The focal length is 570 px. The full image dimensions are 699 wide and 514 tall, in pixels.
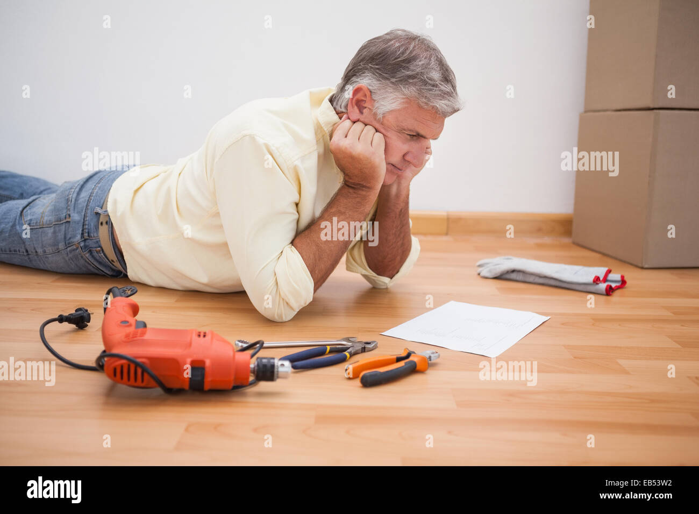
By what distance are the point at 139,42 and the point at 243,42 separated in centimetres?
42

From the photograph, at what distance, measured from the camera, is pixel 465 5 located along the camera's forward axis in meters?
2.27

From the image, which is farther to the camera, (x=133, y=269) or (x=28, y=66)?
(x=28, y=66)

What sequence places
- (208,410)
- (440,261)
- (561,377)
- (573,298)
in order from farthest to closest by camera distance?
(440,261)
(573,298)
(561,377)
(208,410)

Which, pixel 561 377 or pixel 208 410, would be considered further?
pixel 561 377

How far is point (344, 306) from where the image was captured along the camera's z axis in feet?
4.64

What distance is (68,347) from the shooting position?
1.09 metres

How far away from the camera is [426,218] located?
2.45 meters

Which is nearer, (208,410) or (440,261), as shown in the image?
(208,410)

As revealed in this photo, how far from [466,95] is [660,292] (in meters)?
1.13

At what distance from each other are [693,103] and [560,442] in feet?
5.06

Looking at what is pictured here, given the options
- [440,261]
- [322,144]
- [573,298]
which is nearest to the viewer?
[322,144]

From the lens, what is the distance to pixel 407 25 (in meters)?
2.27

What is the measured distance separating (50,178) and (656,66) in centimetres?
234

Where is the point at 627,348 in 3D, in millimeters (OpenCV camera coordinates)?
(567, 186, 1156)

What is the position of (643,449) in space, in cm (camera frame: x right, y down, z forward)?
(40, 26, 77)

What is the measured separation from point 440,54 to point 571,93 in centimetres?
135

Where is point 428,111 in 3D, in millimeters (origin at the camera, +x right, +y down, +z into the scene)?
(168, -308, 1204)

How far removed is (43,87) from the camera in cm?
234

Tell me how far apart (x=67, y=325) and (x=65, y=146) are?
1427 millimetres

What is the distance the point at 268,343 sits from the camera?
110 cm

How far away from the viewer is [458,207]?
2469 millimetres

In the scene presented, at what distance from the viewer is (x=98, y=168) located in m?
2.39
